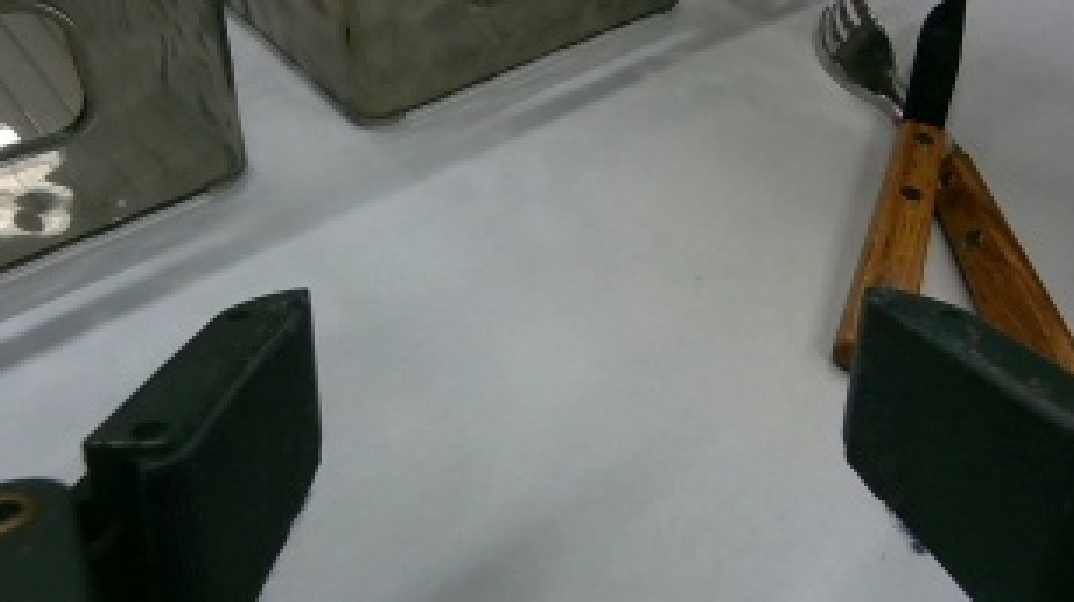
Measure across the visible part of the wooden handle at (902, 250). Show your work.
True span ≈ 1.6 cm
Edge pixels: (864, 239), (924, 257)
Span in pixels = √((924 − 864)² + (257 − 239)²) = 63 px
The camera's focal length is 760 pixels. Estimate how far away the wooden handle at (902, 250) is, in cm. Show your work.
Depth = focal length × true span / span in pixels = 760 × 1.6 / 63 = 19.3 cm
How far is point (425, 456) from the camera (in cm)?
15.5
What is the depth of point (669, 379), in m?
0.176
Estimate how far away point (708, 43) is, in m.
0.284
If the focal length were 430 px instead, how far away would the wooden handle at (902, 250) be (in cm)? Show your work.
Depth = focal length × true span / span in pixels = 430 × 1.6 / 63 = 10.9 cm
